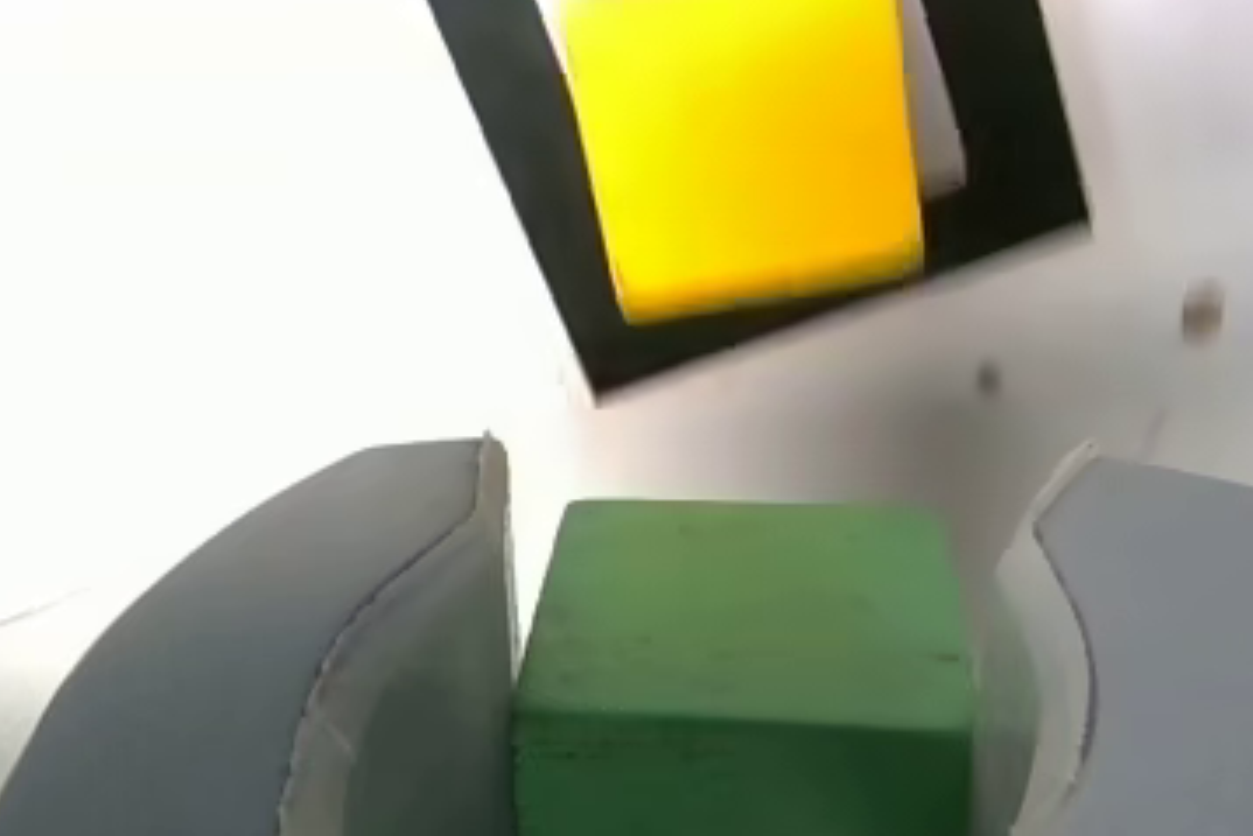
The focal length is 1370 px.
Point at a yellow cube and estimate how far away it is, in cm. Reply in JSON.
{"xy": [747, 117], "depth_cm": 17.0}
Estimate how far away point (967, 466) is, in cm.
27.2
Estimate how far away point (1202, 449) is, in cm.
26.3
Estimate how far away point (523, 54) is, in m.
0.25
